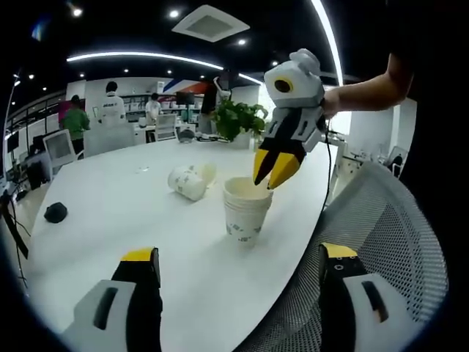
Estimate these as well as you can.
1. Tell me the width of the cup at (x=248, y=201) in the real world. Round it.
0.06 metres
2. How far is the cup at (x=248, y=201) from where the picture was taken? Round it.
0.19 metres
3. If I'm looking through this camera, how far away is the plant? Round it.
0.80 metres
